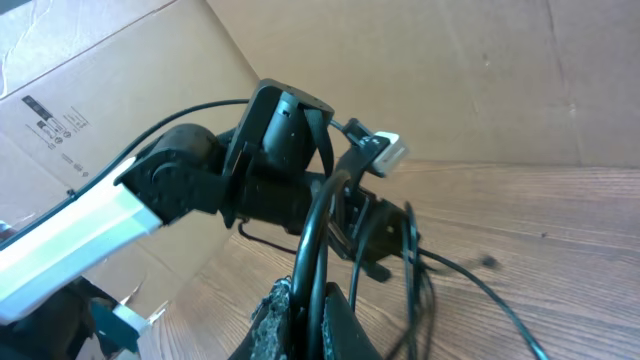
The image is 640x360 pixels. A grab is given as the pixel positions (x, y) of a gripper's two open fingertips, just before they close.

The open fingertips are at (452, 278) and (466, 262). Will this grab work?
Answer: No

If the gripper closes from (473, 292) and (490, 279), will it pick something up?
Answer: Yes

